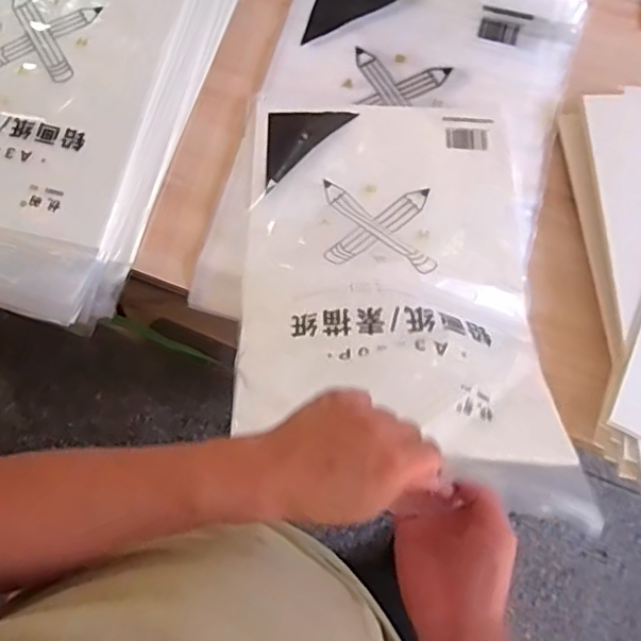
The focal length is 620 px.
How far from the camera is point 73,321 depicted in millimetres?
601

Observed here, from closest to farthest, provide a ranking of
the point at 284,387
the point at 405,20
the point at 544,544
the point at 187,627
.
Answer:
the point at 187,627 < the point at 284,387 < the point at 405,20 < the point at 544,544

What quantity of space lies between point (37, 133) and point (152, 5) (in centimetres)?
21.2

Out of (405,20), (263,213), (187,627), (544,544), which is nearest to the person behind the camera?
(187,627)

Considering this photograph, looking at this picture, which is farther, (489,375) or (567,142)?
(567,142)

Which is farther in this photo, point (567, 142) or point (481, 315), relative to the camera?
point (567, 142)

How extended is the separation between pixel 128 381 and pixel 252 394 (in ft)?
2.803

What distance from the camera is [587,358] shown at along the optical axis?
2.289 feet

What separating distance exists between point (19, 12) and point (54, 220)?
27.7cm

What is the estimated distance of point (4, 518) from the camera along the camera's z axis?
1.294 ft

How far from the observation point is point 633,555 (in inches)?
54.91

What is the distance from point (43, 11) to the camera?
660mm

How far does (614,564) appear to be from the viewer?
4.566 ft

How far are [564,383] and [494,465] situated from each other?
19.6 cm

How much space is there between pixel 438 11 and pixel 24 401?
3.824 feet

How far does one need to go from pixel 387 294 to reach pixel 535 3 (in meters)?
0.425

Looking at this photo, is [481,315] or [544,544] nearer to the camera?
[481,315]

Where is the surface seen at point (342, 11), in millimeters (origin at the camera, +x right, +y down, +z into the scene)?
(27, -400, 753)

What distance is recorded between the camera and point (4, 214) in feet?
2.013

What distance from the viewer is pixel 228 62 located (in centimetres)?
72.1

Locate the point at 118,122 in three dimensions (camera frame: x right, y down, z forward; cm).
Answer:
(-22.7, -22.3, 64.2)

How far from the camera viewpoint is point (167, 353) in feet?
4.421

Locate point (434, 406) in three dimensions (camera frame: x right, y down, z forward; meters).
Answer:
(0.090, 0.065, 0.564)
